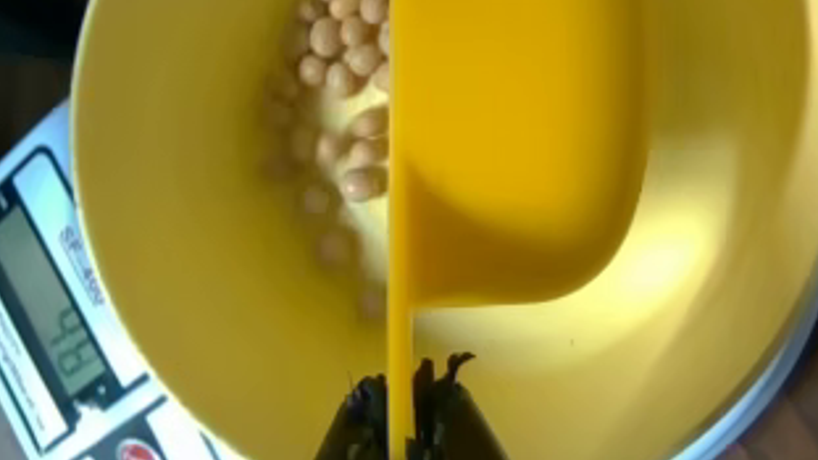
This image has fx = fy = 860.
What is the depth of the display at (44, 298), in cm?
23.7
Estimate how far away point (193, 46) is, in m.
0.17
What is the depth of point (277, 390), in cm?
15.9
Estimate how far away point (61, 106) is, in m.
0.23
